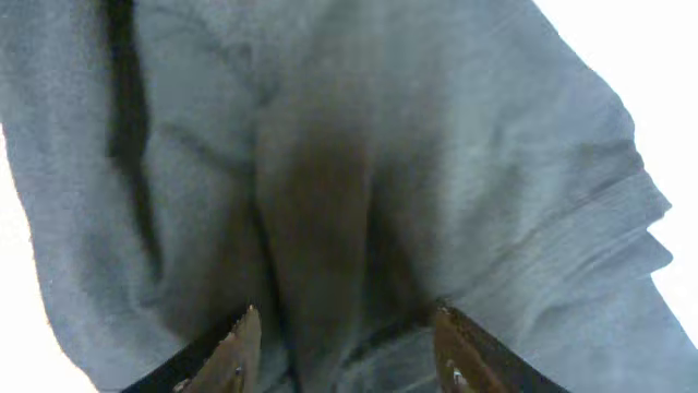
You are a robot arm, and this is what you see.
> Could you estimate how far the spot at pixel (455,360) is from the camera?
8 cm
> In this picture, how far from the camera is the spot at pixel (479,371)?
7 cm
